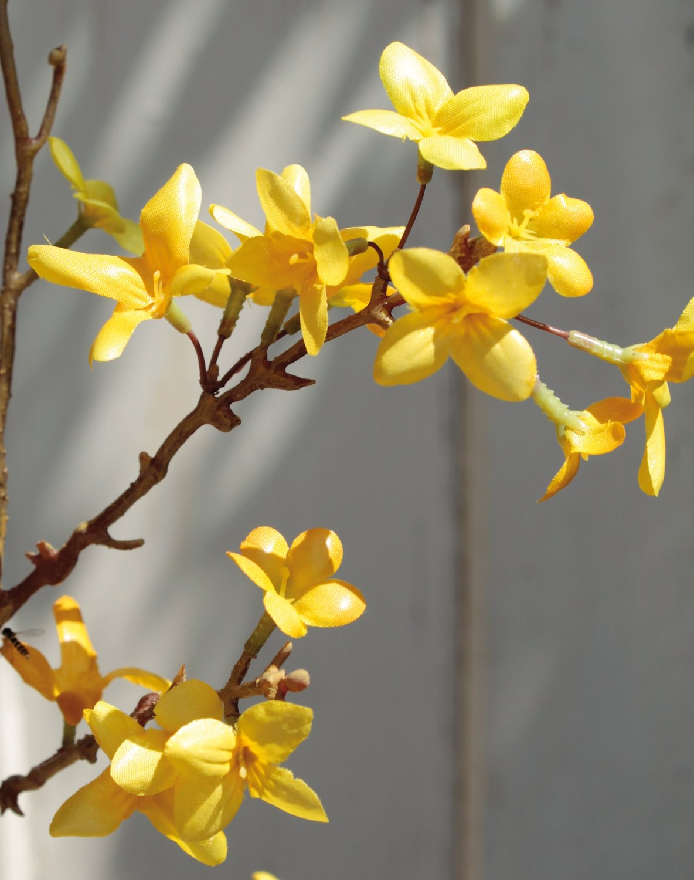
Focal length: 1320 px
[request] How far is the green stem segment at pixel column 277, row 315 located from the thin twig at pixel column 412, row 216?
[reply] That's roughly 4.1 centimetres.
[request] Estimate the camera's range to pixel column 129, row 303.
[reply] It's about 31.3 centimetres away.
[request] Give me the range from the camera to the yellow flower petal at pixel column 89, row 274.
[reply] Estimated at 30.4 centimetres.
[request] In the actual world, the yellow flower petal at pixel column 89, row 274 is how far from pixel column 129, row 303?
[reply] The distance is about 1.3 centimetres.
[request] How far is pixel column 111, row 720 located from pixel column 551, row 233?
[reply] Looks like 15.0 centimetres.
